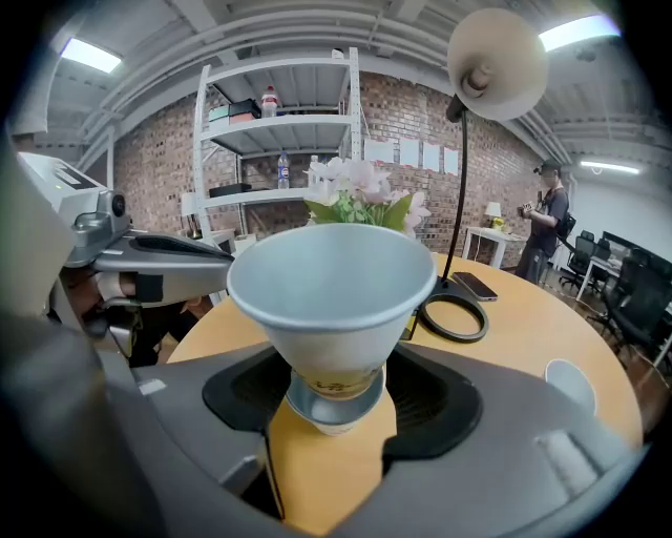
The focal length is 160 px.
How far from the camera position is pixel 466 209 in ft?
5.173

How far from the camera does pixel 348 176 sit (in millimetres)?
179

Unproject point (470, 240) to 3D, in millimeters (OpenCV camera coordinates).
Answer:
(1714, -330, 1698)

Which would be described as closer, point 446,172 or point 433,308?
point 433,308

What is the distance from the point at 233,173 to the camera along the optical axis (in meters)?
1.199

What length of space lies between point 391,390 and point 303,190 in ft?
2.955

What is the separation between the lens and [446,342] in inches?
8.37

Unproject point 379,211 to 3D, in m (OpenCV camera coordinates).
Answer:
(0.062, -0.082, 0.230)

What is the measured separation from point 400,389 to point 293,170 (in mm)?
1568

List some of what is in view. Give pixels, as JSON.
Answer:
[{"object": "white paper cup", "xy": [331, 283]}]

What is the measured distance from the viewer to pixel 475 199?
1535 millimetres

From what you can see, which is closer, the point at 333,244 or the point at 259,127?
the point at 333,244

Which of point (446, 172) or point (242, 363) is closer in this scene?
point (242, 363)

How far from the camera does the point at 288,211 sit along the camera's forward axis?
139.5cm

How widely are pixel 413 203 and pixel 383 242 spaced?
22.0 cm

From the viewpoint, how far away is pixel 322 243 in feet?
0.286

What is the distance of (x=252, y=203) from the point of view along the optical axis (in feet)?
4.325

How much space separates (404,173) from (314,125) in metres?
1.023
